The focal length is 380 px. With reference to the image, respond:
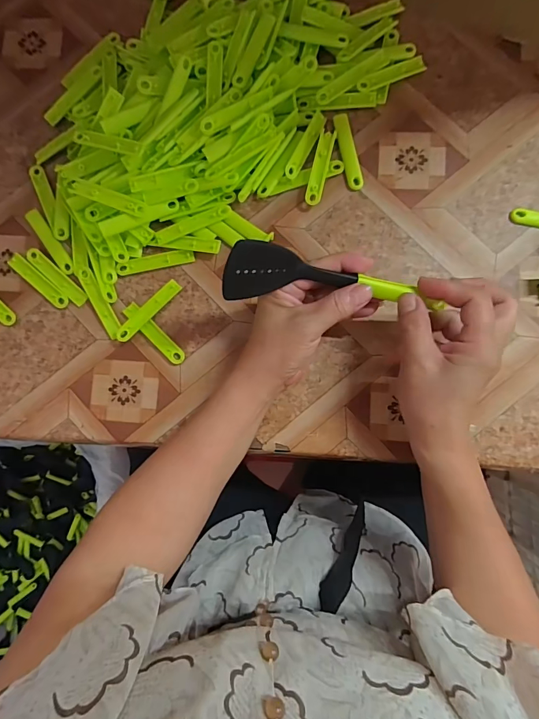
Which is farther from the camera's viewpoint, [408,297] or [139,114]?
[139,114]

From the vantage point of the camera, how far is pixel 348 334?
1.183 feet

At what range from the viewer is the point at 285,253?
0.281 metres

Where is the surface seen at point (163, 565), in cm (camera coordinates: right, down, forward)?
(-8.3, 16.0, 29.9)

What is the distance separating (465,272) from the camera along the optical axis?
1.195ft

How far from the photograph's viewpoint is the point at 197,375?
36.3 centimetres

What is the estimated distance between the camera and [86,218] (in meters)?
0.361

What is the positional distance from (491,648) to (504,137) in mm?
422

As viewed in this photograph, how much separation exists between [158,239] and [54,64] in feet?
0.769

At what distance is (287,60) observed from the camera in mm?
357

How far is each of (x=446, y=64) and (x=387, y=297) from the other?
0.863ft

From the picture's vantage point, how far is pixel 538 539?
2.589 feet

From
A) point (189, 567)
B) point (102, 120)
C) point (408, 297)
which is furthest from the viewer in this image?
point (189, 567)

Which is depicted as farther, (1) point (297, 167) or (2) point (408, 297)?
(1) point (297, 167)

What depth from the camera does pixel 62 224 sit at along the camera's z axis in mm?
376

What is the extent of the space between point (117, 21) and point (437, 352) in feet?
1.531

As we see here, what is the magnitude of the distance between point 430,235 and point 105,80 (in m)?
0.353

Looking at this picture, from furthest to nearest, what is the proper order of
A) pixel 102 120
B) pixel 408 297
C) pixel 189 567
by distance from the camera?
pixel 189 567 → pixel 102 120 → pixel 408 297

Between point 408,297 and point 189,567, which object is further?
point 189,567

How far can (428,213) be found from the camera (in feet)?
1.213

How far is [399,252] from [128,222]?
256mm

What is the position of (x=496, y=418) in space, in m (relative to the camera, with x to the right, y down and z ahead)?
(0.203, 0.052, 0.351)

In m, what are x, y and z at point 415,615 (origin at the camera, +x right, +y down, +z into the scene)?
(0.099, 0.174, 0.267)
